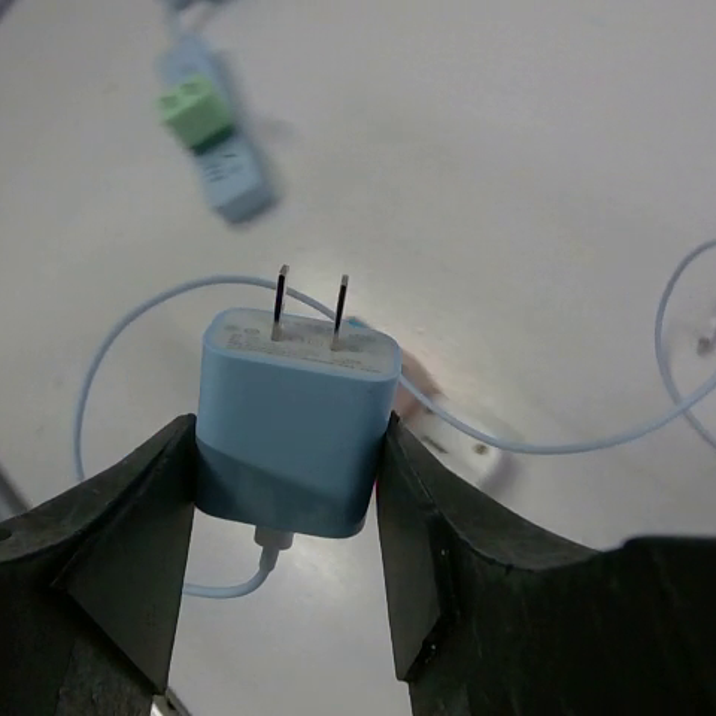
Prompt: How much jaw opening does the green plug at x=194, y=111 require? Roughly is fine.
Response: 4 centimeters

